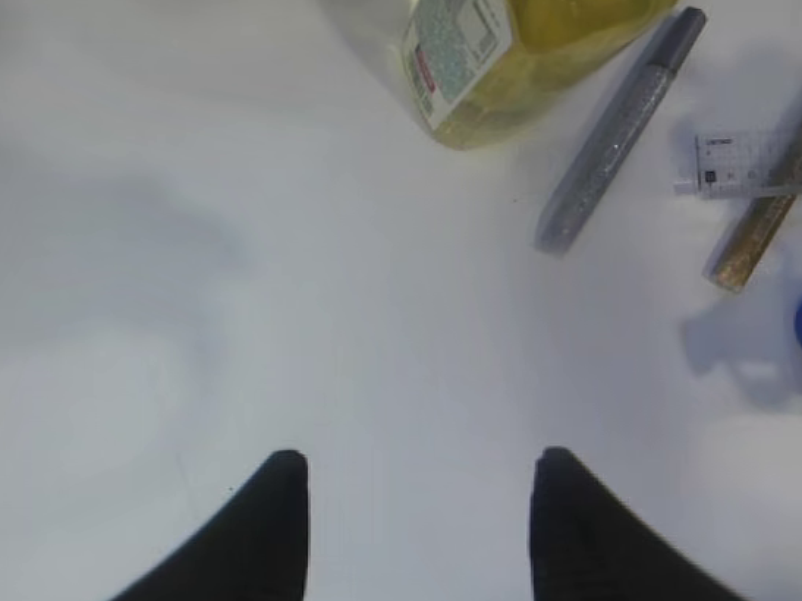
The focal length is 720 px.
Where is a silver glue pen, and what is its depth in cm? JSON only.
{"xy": [622, 129], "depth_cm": 32.7}
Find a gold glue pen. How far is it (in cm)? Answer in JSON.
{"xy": [760, 229], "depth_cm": 34.0}
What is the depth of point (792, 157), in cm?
34.6
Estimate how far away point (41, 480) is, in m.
0.29
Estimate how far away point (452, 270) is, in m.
0.32
